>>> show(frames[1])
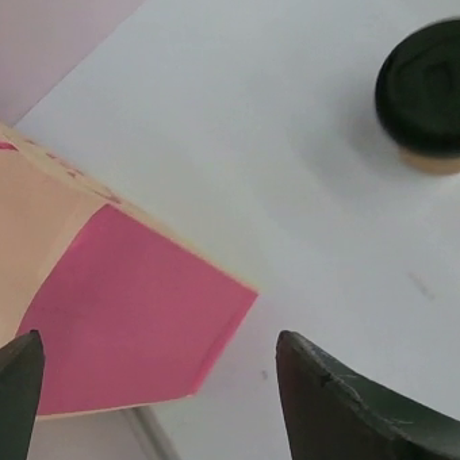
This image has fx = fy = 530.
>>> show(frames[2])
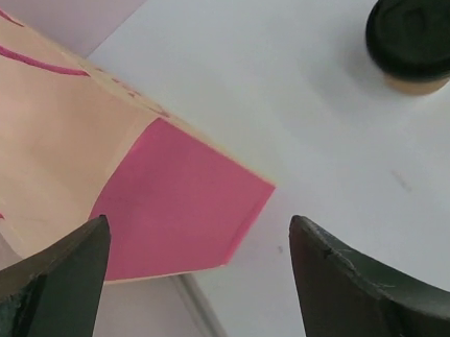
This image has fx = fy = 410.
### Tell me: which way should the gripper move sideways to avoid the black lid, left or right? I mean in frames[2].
left

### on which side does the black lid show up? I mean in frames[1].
right

